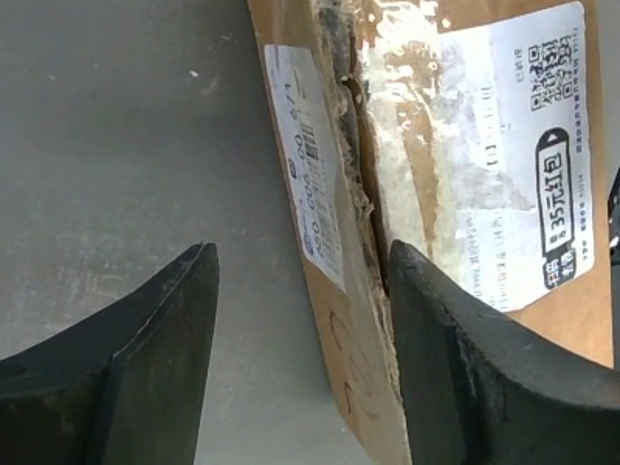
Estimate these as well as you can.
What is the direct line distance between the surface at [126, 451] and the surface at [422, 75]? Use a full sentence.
The surface at [126, 451] and the surface at [422, 75] sit about 9.9 centimetres from each other.

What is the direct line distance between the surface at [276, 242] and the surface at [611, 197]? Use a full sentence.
The surface at [276, 242] and the surface at [611, 197] sit about 15.5 centimetres from each other.

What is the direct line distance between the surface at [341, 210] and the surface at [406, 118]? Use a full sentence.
The surface at [341, 210] and the surface at [406, 118] sit about 3.2 centimetres from each other.

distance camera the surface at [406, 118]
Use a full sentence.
The surface at [406, 118] appears at a camera distance of 13.9 centimetres.

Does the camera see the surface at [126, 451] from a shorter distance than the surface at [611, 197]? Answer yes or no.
yes

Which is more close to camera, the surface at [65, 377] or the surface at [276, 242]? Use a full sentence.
Of the surface at [65, 377] and the surface at [276, 242], the camera is closer to the surface at [65, 377].

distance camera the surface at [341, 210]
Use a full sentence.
The camera sees the surface at [341, 210] at a depth of 16.0 centimetres.

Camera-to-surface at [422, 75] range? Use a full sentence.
The camera depth at the surface at [422, 75] is 13.7 centimetres.

